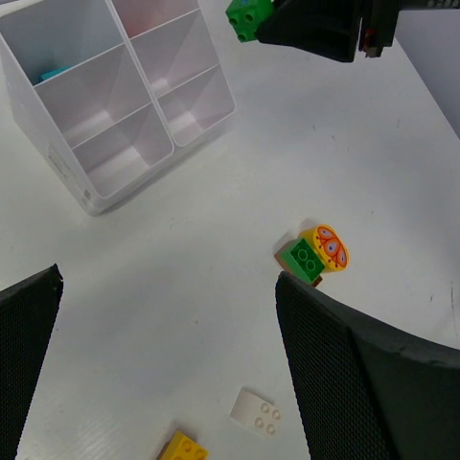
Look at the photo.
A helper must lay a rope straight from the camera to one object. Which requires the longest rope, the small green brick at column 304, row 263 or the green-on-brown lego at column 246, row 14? the small green brick
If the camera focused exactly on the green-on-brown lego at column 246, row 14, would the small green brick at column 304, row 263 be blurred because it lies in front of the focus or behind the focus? behind the focus
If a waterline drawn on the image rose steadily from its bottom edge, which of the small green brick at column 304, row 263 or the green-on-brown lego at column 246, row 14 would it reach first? the small green brick
